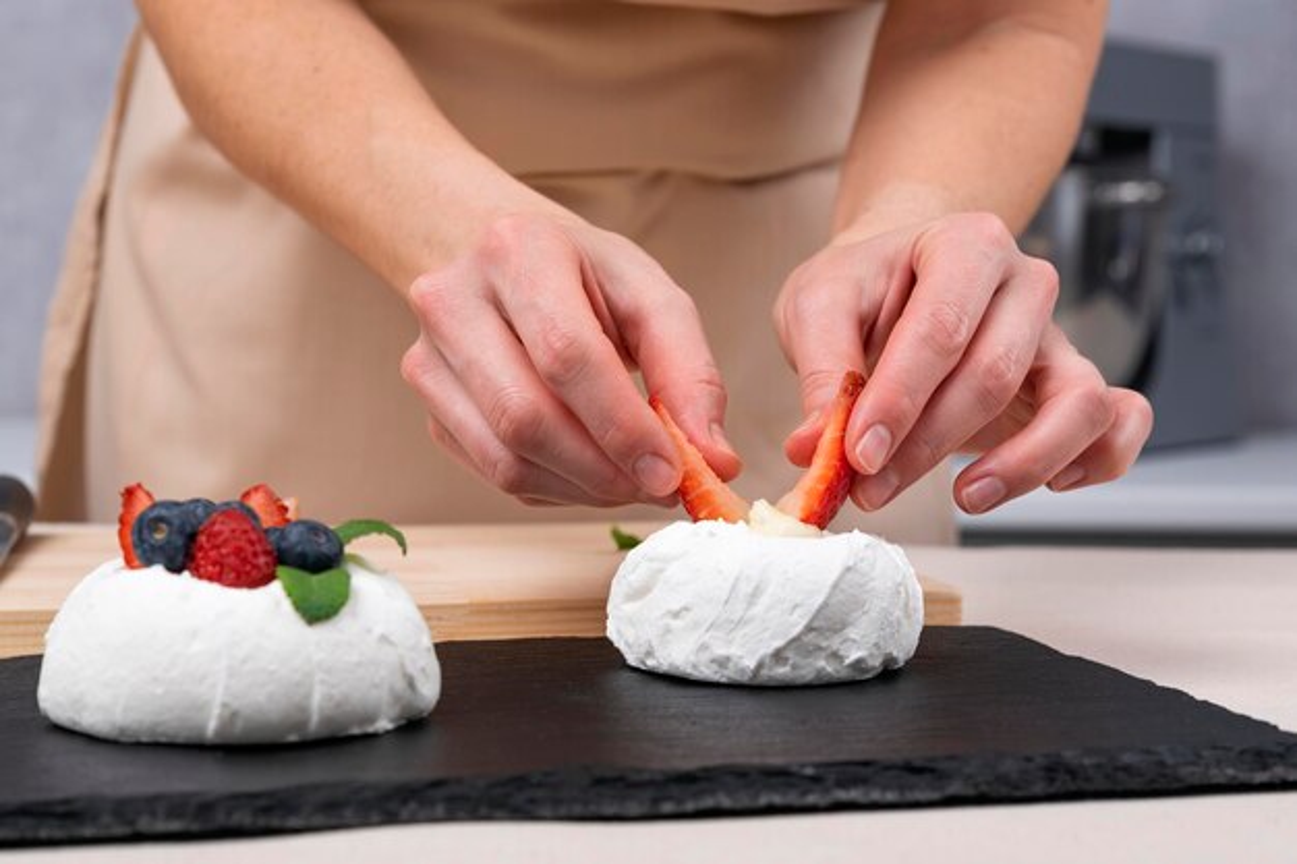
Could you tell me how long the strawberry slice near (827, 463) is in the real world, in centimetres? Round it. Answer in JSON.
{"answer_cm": 4}
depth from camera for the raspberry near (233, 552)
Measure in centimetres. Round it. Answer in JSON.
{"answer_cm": 68}
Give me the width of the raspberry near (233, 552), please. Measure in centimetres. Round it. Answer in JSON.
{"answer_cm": 2}
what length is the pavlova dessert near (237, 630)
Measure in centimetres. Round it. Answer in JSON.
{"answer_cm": 8}
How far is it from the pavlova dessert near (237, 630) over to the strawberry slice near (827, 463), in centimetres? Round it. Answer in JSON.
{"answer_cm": 17}
